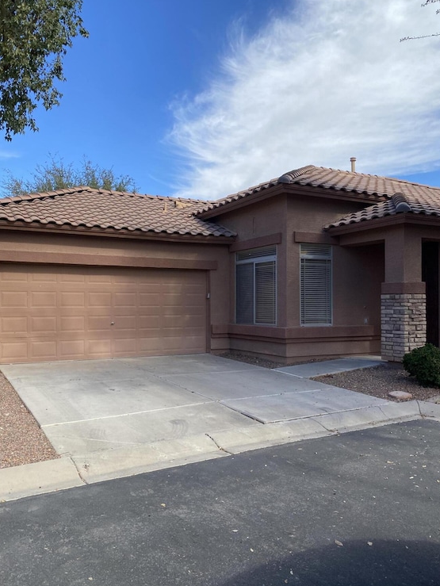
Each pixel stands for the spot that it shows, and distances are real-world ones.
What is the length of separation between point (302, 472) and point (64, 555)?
270 cm

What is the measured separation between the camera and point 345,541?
3.93 metres

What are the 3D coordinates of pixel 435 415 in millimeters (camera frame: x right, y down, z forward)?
(3403, 1940, 8004)

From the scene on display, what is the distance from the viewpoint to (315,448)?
6.33 metres

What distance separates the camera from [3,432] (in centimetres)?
652

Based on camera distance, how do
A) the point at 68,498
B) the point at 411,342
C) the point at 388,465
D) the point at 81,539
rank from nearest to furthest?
the point at 81,539 → the point at 68,498 → the point at 388,465 → the point at 411,342

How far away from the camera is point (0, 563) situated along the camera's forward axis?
11.5ft

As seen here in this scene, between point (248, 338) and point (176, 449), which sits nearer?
point (176, 449)

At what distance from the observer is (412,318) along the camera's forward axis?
11.3 m

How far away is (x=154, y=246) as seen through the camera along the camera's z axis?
46.2ft

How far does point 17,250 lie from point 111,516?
949 centimetres

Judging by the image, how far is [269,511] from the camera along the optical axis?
14.6 ft

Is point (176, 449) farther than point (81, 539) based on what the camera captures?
Yes

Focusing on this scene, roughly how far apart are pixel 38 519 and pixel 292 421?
13.2 feet

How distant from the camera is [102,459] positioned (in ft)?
18.6

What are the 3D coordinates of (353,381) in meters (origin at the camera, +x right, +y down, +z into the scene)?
(2.70, 1.80, 10.28)

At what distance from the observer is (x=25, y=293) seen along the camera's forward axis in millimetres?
12602

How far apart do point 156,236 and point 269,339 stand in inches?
164

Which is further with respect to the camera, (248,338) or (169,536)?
(248,338)

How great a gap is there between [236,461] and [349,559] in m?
2.24

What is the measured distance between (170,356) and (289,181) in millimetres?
5760

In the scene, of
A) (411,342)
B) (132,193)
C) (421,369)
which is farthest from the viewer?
(132,193)

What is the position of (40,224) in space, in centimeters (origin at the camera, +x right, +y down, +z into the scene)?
(-443, -170, 1239)
